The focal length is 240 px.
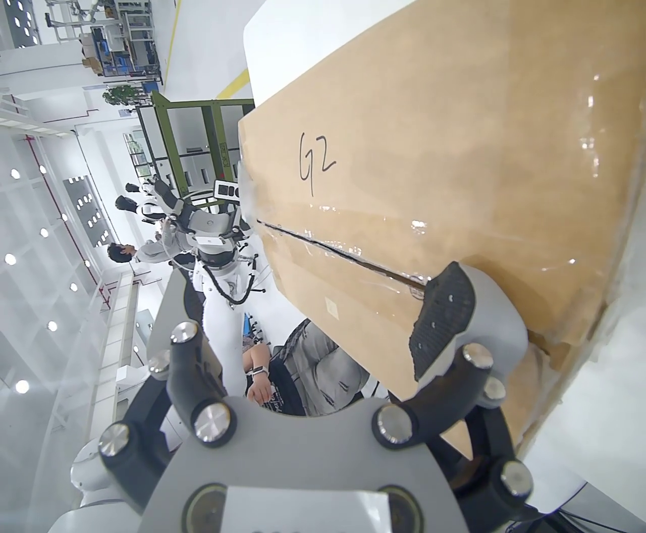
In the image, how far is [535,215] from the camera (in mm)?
71

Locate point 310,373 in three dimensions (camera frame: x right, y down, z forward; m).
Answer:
(-0.019, 0.504, 1.045)

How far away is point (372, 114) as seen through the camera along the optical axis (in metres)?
0.108

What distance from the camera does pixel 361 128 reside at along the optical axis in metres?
0.117

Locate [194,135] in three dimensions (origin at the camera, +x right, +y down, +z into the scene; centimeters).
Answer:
(-84.7, -86.2, 165.5)

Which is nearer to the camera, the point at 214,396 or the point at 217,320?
the point at 214,396

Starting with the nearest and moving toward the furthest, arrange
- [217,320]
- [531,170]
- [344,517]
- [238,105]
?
[344,517] → [531,170] → [217,320] → [238,105]

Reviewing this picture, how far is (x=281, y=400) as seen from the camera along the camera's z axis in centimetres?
104.0

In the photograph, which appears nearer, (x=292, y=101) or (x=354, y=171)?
(x=354, y=171)

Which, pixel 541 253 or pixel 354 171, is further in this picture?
pixel 354 171

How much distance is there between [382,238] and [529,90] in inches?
3.41

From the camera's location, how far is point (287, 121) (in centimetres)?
17.9

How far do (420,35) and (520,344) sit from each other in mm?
107

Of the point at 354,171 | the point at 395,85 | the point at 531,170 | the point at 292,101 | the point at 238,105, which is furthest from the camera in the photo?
the point at 238,105

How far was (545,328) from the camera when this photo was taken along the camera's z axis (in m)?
0.078

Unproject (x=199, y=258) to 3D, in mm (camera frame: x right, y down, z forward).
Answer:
(-193, 0, 401)

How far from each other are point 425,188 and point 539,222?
0.141ft

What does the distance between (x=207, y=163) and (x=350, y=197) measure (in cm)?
202.3

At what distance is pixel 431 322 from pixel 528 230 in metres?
0.044

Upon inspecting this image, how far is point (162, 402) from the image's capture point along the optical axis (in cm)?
7.2

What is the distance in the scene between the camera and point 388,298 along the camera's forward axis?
0.150 m

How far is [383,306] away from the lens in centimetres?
16.0

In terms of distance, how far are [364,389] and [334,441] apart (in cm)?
106.2
